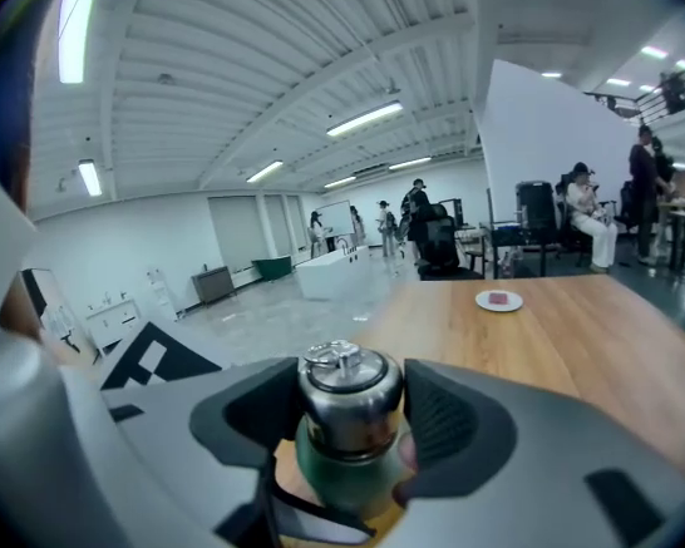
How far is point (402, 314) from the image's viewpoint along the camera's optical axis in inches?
23.86

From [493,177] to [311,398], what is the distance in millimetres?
3567

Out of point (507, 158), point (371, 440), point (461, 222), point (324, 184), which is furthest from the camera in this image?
point (324, 184)

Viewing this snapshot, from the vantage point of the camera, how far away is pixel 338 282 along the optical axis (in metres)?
3.199

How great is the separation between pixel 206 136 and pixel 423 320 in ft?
11.744

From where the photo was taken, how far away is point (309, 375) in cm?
8.2

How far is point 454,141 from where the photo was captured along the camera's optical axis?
3.659 meters

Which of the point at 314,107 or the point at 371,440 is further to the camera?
the point at 314,107

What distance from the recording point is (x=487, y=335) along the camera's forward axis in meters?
0.391

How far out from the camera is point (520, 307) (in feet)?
1.454

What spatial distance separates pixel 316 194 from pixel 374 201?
164.7 cm

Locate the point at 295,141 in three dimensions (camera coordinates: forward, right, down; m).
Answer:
(3.077, -0.909, -2.504)

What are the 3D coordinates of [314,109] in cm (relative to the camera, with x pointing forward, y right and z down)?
(225.8, -44.1, -244.0)

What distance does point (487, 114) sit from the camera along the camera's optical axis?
6.251 ft

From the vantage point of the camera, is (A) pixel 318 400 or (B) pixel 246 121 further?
(B) pixel 246 121

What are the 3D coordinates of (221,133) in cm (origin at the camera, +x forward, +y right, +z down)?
(221.5, -188.6, -213.3)

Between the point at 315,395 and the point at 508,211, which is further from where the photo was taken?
the point at 508,211

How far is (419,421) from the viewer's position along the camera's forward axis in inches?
2.78

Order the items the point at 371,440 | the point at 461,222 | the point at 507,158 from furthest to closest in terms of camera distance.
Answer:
the point at 461,222
the point at 507,158
the point at 371,440

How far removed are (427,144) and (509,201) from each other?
2828 millimetres

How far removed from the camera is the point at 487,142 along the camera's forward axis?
2101 mm

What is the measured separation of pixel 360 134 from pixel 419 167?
2.195 m

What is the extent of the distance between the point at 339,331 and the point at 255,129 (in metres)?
3.061
